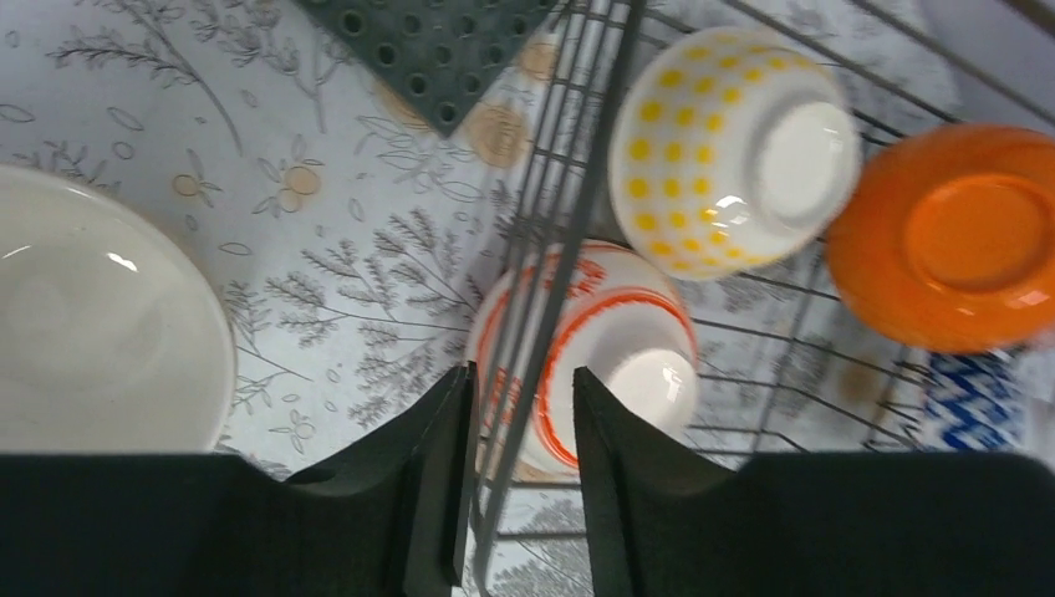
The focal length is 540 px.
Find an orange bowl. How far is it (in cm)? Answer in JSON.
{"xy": [943, 230], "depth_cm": 23.5}
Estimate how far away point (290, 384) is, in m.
0.241
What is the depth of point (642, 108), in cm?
23.0
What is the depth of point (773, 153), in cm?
21.0
